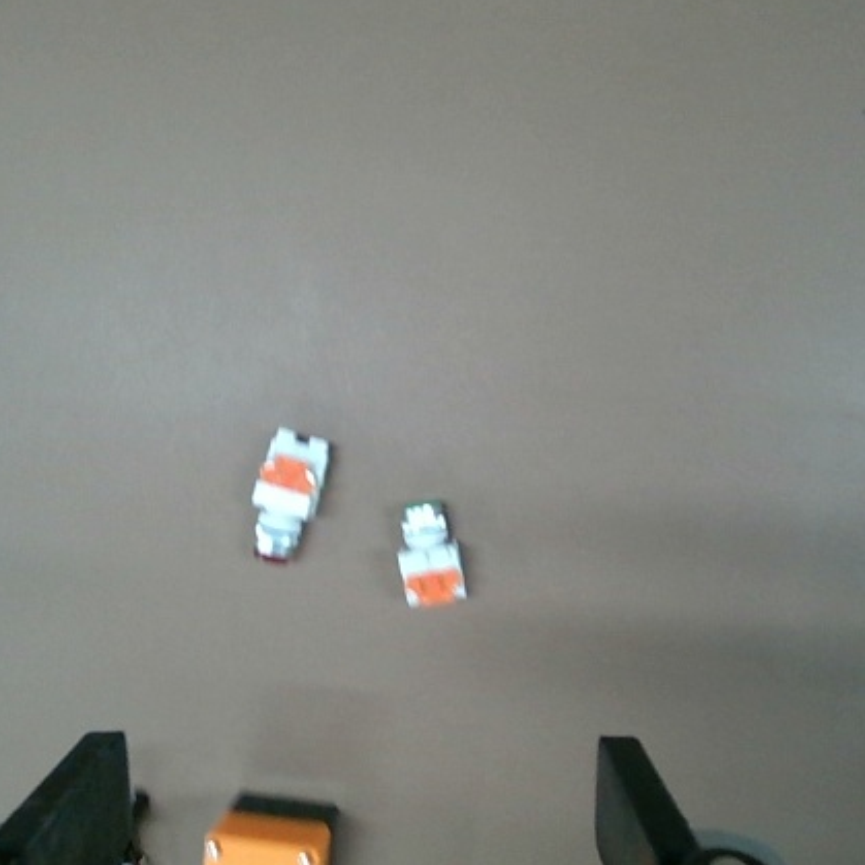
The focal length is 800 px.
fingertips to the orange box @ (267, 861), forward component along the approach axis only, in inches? Along where the gripper points, the separation between its tips and the orange box @ (267, 861) is 11.9 inches.
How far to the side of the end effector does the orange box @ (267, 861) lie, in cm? Seen from the wrist camera, the orange box @ (267, 861) is offset from the fingertips by 7.9 centimeters left.
